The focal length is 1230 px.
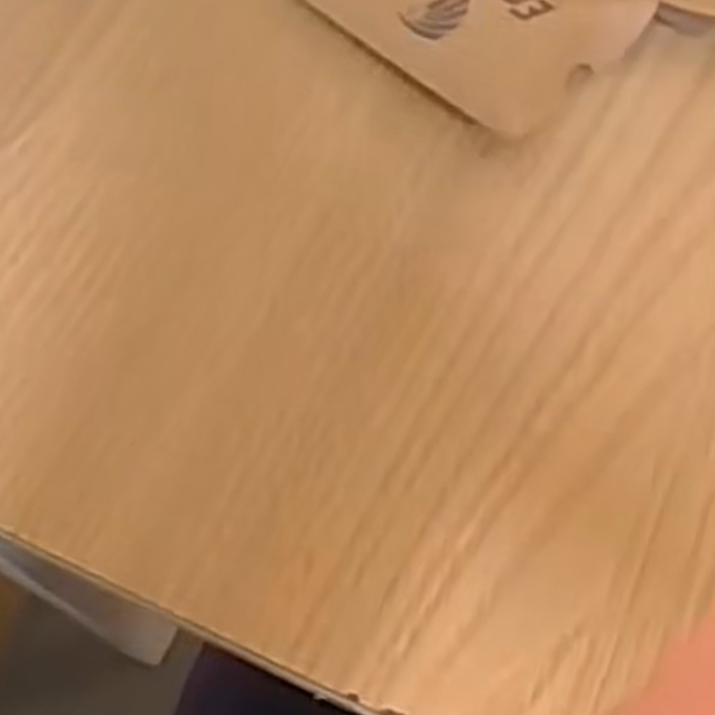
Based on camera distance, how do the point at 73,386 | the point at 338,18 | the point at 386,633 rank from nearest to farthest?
the point at 386,633
the point at 73,386
the point at 338,18

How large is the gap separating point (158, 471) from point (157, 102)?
103 millimetres

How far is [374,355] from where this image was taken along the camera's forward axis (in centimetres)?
29.0

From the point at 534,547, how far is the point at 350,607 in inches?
1.66

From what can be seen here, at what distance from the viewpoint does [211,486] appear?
0.919 feet

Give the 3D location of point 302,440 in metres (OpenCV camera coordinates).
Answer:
(-0.012, 0.019, 0.283)

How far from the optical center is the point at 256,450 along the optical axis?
28.3 cm

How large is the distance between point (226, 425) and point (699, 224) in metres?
0.124

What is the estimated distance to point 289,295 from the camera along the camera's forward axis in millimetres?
298

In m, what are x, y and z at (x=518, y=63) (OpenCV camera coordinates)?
(0.040, -0.073, 0.300)

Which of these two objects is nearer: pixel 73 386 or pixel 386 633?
pixel 386 633

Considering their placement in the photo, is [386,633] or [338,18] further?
[338,18]

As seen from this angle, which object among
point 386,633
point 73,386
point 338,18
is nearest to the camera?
point 386,633

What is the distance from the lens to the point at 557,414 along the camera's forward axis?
0.281 meters

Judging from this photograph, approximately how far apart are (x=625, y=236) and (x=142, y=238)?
0.120 m

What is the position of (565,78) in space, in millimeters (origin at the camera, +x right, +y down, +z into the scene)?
(52, -70, 305)

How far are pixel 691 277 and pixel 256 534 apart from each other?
119 millimetres

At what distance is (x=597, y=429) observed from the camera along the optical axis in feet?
0.919

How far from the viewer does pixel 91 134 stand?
1.066ft

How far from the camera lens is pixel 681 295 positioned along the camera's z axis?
292 millimetres

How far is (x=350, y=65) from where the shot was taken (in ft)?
1.048

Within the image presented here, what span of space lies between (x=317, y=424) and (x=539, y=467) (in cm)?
5.2
